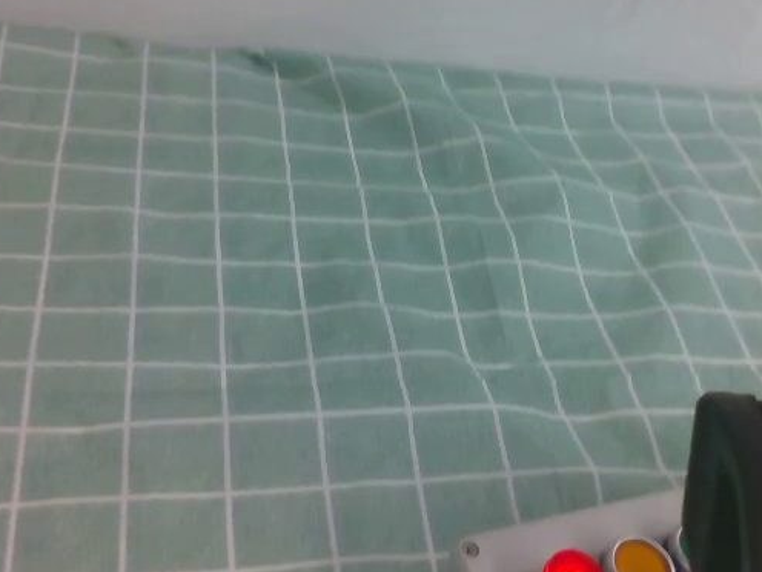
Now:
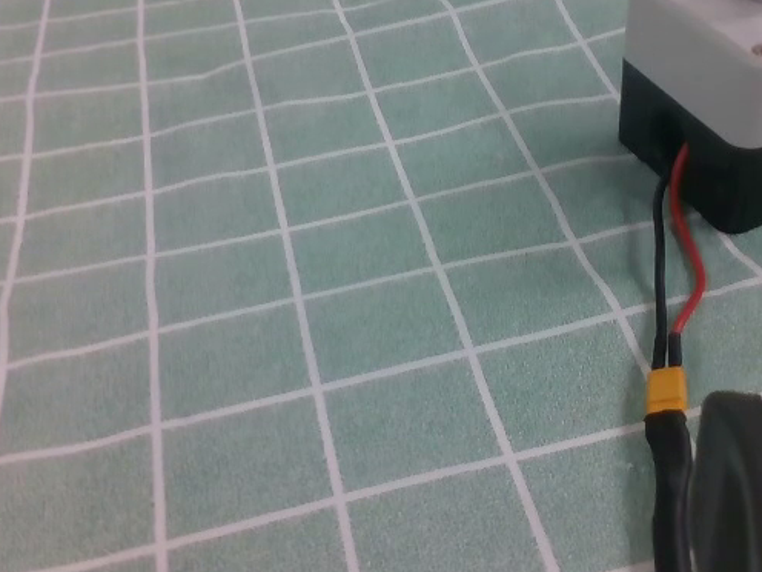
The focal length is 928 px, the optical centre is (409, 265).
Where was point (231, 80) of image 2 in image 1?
[108, 446]
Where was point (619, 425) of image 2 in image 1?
out of view
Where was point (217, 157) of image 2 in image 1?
[76, 554]
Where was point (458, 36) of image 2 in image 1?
[320, 441]
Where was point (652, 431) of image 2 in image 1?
out of view
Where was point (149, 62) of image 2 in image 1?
[36, 398]
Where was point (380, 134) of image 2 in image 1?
[227, 560]
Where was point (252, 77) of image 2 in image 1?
[128, 447]
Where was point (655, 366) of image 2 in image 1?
out of view
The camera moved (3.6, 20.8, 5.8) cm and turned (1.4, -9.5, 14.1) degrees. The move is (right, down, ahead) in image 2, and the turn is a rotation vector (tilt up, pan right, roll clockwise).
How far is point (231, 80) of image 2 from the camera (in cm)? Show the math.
Same point in image 1: (108, 446)
Lens distortion: small
With the camera's turn undone = (108, 446) rotated by (-1.4, 9.5, -14.1) degrees = (322, 510)
Disparity in y = 510 − 80 = 430 px
Pixels from centre = 510 − 265 = 245 px
Depth = (focal length × move down − pixels from centre × move ahead) / disparity = (928 × 20.8 − 245 × 5.8) / 430 = (19302.4 − 1421) / 430 = 17881.4 / 430 = 41.6 cm
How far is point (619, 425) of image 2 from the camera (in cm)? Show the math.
Same point in image 1: out of view, so can't triangulate
Depth ≈ 26.1 cm
